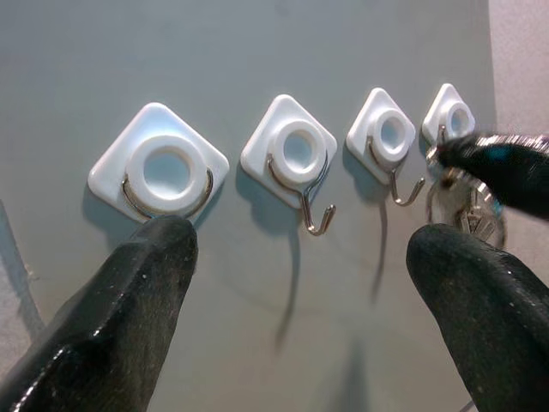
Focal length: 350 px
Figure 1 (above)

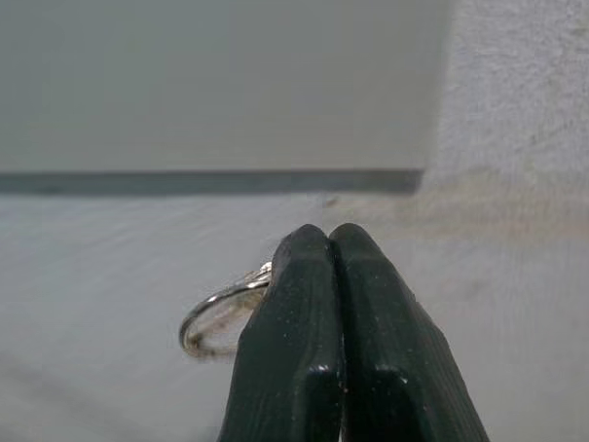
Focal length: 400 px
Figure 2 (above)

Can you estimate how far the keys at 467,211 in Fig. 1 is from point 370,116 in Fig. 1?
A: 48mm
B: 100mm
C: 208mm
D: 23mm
B
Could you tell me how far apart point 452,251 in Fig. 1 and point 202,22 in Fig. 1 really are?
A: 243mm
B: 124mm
B
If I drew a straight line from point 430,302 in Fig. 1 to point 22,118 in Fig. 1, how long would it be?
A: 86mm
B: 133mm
B
